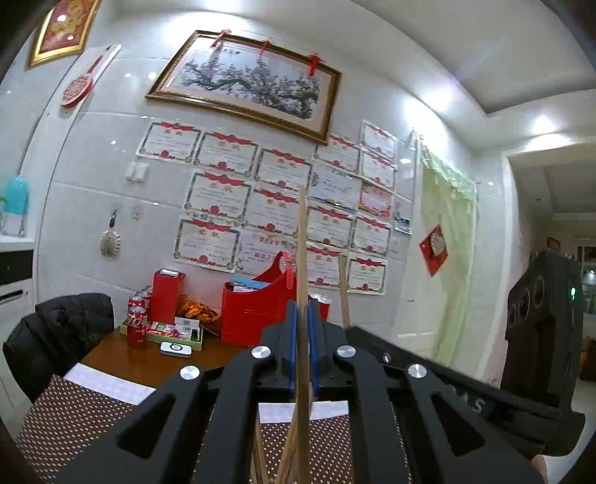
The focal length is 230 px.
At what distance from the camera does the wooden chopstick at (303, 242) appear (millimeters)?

155 mm

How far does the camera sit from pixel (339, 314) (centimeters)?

113.4 cm

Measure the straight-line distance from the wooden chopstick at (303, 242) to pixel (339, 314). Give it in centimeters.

105.7 cm

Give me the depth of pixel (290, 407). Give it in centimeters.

44.4 cm

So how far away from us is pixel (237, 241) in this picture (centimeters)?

94.7 cm

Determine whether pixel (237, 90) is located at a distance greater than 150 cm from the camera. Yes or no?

No

